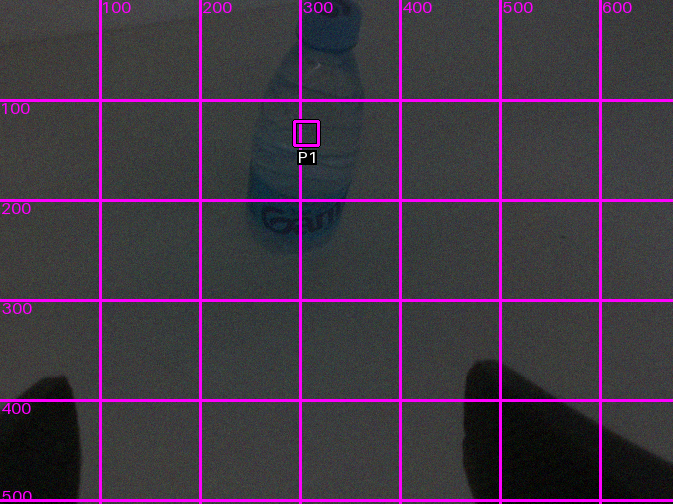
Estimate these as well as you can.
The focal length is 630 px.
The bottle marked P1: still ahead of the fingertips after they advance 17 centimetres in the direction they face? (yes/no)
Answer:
yes
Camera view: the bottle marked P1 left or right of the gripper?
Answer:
right
